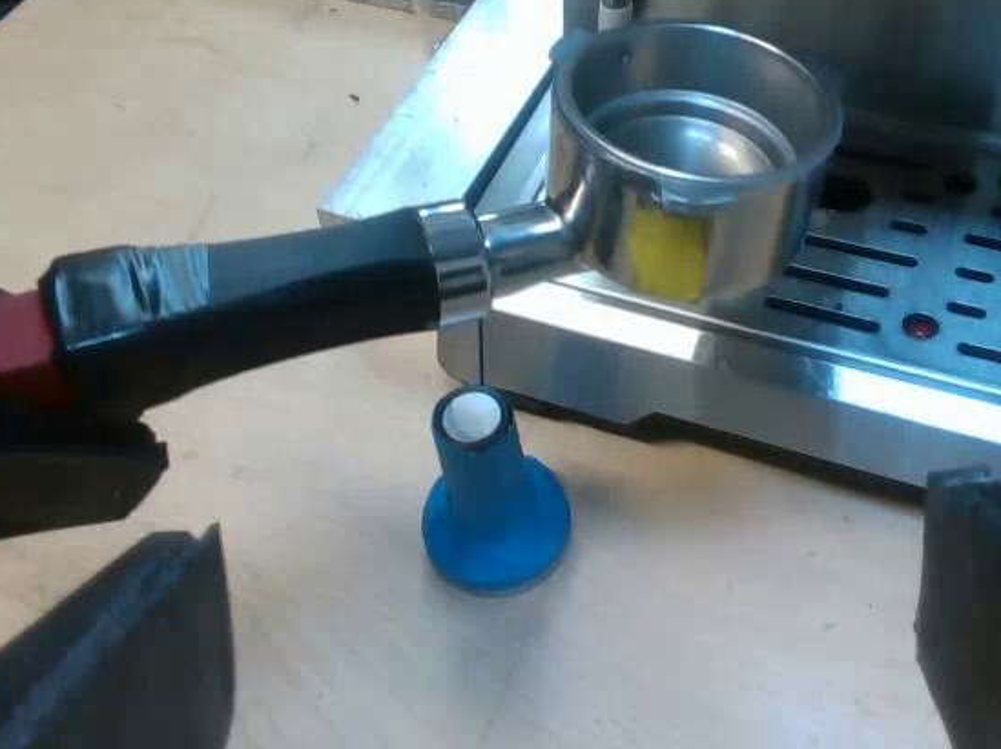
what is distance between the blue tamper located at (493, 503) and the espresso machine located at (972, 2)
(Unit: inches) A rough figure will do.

9 inches

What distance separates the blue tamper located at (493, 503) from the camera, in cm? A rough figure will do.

35 centimeters

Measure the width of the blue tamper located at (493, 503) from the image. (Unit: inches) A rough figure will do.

2 inches

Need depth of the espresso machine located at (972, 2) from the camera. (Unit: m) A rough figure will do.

0.37 meters

